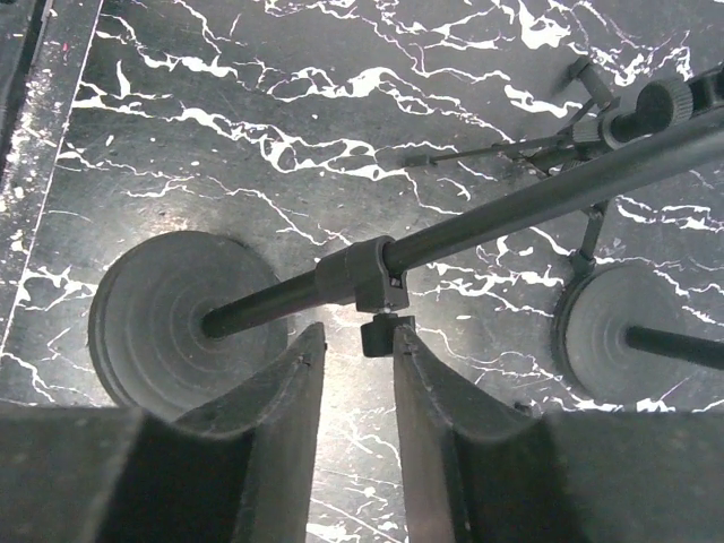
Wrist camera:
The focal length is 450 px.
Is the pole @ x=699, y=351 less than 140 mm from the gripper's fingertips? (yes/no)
No

